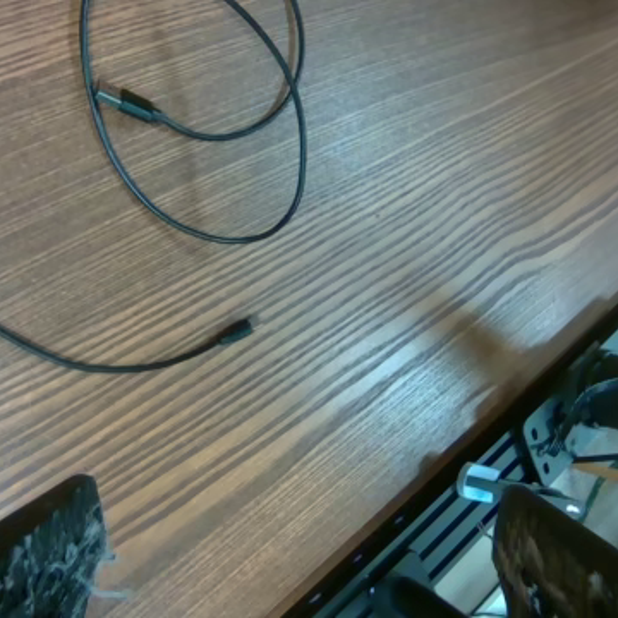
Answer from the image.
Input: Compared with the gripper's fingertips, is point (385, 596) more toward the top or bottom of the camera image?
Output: bottom
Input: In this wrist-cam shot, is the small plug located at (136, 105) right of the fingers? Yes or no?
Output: no
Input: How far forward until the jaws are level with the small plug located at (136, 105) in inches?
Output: 9.4 inches
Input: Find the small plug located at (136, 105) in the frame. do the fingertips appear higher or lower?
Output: lower
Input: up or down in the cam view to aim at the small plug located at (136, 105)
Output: up
